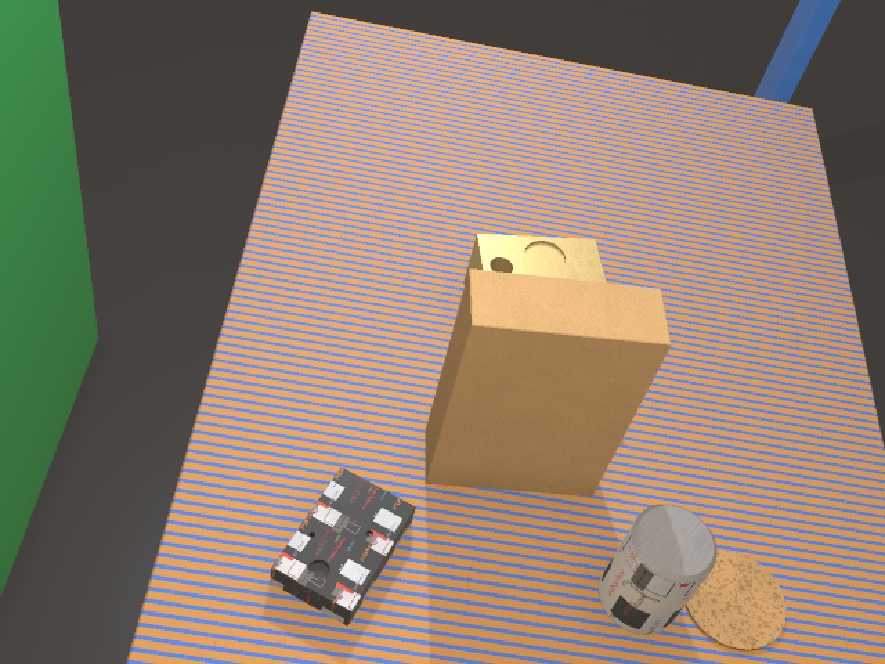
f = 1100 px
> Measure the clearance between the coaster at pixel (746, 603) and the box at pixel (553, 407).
11 cm.
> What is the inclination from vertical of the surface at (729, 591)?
90 deg.
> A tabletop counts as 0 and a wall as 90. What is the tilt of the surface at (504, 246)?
0 deg.
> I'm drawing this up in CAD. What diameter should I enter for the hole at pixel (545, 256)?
4 cm.
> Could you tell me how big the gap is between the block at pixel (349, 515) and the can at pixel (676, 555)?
18 cm.
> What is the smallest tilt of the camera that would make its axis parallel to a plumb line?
40 deg.
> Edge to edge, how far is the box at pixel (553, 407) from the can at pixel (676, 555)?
7 cm.
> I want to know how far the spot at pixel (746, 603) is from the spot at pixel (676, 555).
15 cm.
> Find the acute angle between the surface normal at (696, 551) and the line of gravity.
0 deg.
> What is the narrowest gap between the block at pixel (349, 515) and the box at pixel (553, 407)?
4 cm.
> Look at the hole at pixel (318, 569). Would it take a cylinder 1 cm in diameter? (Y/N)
Y.
